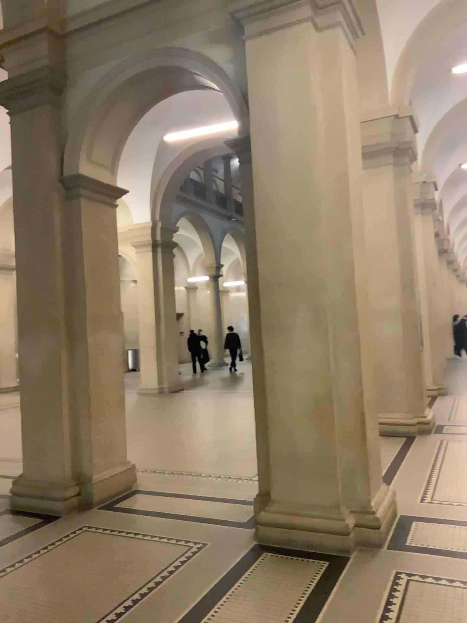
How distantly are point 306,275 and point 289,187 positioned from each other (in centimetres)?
69

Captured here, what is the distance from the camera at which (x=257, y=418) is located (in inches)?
158

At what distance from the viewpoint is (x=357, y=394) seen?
155 inches

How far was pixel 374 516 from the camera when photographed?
391cm

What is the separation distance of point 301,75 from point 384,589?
3602mm

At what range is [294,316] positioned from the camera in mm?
3947

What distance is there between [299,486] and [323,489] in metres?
0.18

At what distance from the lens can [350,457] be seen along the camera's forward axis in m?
3.89

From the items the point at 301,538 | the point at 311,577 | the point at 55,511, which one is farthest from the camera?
the point at 55,511

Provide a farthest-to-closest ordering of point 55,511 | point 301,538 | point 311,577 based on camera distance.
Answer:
point 55,511 > point 301,538 > point 311,577

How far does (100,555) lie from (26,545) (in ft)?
2.08

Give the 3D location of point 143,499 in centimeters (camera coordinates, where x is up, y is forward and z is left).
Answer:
(-182, 487, 83)

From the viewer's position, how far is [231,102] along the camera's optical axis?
4.38 m

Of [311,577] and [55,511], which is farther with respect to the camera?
[55,511]

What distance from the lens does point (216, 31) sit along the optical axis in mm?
4480

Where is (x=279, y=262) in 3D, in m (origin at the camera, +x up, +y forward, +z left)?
(0.32, 4.01, -0.37)

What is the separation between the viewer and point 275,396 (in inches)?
157

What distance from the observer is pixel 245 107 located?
4.28m

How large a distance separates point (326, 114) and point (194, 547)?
11.3ft

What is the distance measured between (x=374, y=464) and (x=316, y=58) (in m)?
3.18

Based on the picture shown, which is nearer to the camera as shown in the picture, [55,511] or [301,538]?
[301,538]

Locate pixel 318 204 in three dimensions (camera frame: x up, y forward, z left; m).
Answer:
(0.75, 3.90, -0.65)
